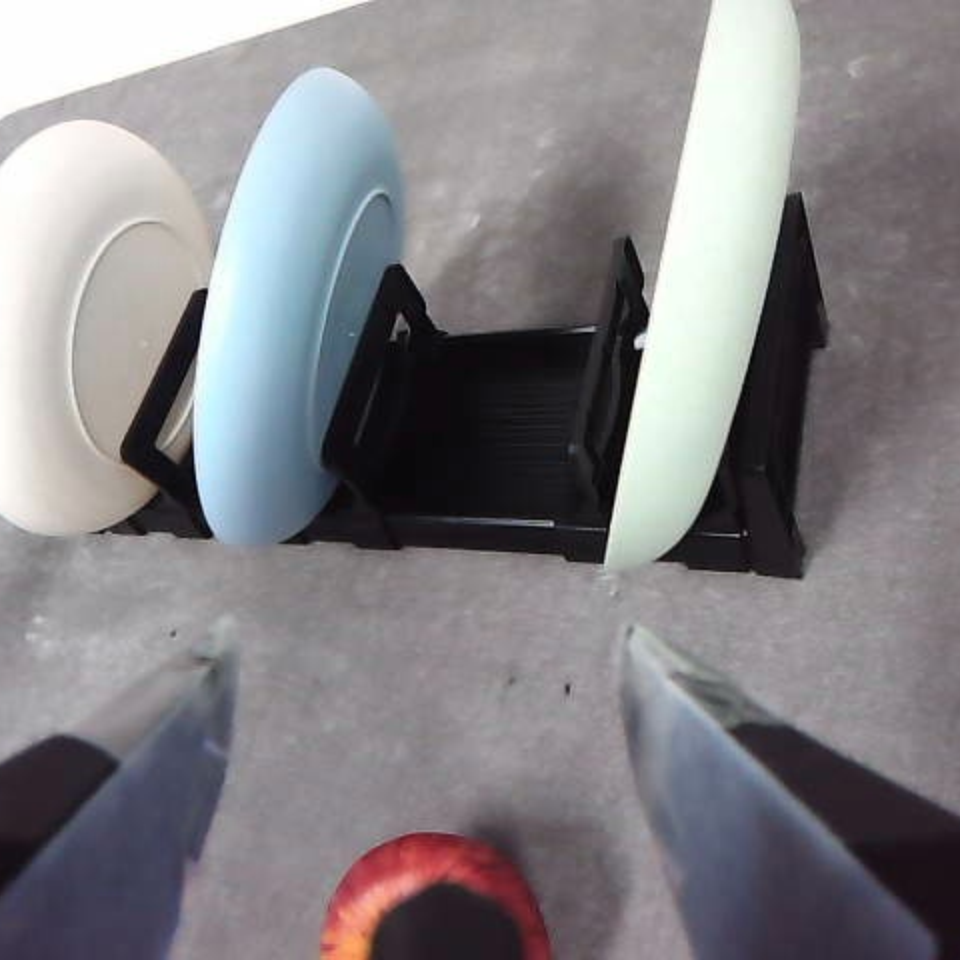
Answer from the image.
Want the pale green plate at (709, 259) closer to the image centre? Push it from which side, left or right? Answer: right
Suppose you trimmed away the right half of the picture. Would most of the light blue plate at (301, 301) remain? Answer: yes
To drag the light blue plate at (301, 301) toward the middle of the image, which side of it do you hold, left or right? Answer: right
